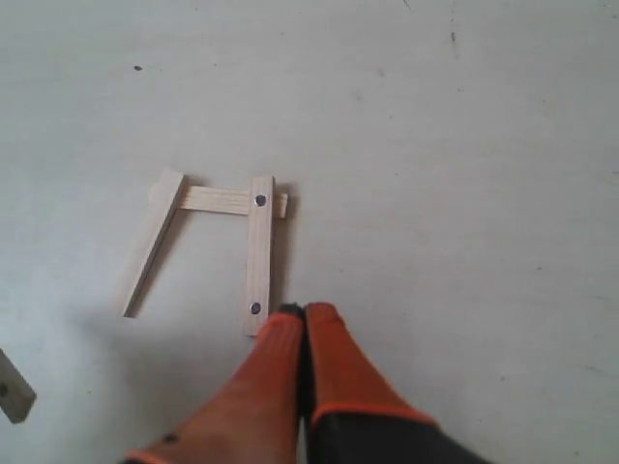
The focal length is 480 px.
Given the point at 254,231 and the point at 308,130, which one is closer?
the point at 254,231

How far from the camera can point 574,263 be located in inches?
11.62

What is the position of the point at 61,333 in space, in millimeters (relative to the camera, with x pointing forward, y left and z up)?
(355, 182, -90)

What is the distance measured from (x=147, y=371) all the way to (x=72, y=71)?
0.928ft

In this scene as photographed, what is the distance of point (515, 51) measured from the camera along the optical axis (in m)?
0.349

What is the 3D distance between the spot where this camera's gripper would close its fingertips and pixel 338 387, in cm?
4.1

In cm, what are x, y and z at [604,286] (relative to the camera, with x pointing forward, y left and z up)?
(28.7, -17.7, -4.5)

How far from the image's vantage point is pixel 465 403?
284 mm

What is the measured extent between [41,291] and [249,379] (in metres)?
0.352

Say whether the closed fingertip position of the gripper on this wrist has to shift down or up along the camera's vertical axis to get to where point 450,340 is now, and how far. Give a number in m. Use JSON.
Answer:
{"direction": "down", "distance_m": 0.048}

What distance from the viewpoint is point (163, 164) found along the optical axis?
385 mm

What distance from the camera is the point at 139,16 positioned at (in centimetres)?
44.3

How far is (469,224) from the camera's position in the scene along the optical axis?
0.317 metres

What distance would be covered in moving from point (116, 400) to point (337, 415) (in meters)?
0.309

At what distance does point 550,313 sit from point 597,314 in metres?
0.025

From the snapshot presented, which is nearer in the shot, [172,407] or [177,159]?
[172,407]

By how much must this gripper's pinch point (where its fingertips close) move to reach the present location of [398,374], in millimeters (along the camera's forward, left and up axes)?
(177, -57, -69)

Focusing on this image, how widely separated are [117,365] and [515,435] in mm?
261

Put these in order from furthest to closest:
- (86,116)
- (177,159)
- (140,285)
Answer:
(86,116), (177,159), (140,285)

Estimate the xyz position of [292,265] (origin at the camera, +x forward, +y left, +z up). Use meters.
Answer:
(0.334, 0.011, -0.038)

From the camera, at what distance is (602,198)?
0.304 metres

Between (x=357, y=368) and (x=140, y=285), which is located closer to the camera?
(x=357, y=368)

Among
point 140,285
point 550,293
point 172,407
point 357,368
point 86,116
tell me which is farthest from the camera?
point 86,116

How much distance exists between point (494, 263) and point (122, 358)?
10.30 inches

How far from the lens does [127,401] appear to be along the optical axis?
32.8cm

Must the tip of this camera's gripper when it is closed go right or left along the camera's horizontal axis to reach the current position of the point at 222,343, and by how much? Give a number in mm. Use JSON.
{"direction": "left", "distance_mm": 58}

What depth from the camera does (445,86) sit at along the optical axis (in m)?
0.352
